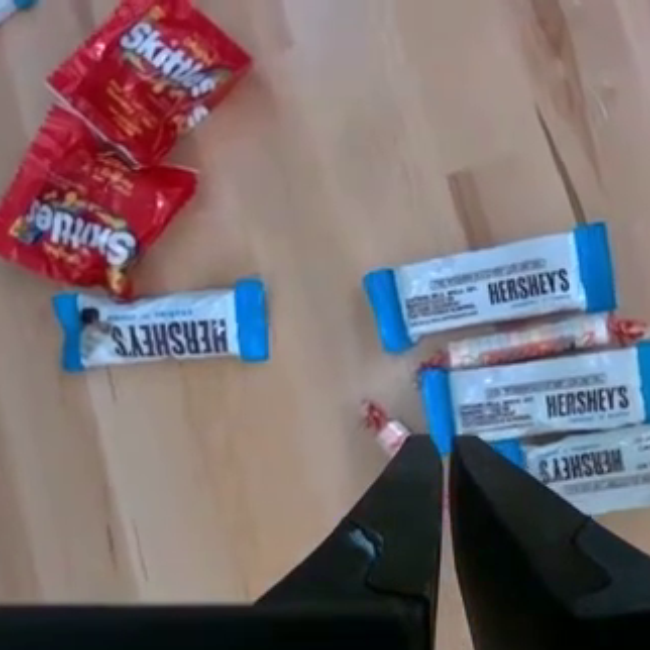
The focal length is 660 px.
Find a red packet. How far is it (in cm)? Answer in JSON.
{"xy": [85, 210], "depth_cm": 27.9}
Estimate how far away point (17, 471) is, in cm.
29.1
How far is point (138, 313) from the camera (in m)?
0.272
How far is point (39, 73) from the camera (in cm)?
30.6
